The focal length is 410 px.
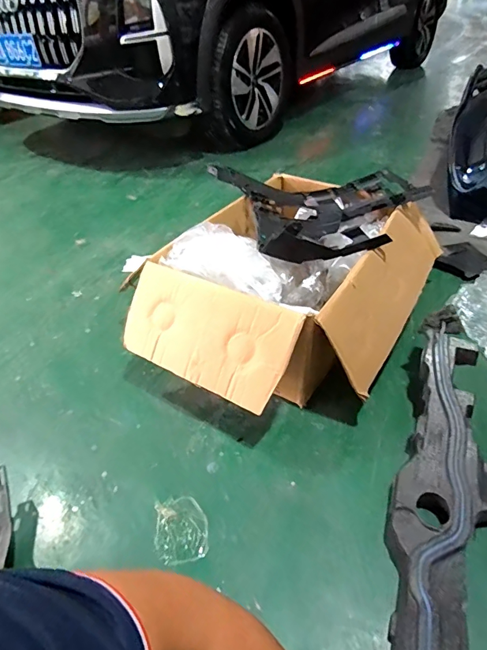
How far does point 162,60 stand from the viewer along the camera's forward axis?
1971 millimetres

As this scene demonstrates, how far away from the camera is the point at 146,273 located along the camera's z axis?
1.02 metres

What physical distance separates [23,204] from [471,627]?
2375 millimetres

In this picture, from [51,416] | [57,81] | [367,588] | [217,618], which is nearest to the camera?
[217,618]

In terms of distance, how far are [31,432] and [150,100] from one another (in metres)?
1.80

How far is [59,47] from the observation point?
201.3 cm

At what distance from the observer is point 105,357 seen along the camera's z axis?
3.904 feet

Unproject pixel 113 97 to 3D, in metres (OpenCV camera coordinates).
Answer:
(-0.666, -1.170, 2.132)

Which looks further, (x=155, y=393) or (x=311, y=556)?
(x=155, y=393)

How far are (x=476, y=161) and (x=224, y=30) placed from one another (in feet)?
4.48

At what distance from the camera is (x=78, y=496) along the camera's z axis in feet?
2.90

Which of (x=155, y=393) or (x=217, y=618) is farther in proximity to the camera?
(x=155, y=393)

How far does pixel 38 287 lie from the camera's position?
1.53 m

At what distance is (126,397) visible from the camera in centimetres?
108.4

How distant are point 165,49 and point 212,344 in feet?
5.56

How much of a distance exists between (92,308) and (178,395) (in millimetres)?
502

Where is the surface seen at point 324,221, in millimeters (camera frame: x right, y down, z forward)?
(228, -290, 1167)

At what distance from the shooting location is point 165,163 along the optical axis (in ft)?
8.39

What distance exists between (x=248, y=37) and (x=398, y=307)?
1.95m

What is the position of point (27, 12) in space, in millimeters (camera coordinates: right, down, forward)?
(-1045, -1515, 2011)

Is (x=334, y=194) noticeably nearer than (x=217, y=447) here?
No

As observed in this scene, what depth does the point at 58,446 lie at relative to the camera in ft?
3.21

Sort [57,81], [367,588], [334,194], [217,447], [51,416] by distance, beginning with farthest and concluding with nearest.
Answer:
[57,81], [334,194], [51,416], [217,447], [367,588]
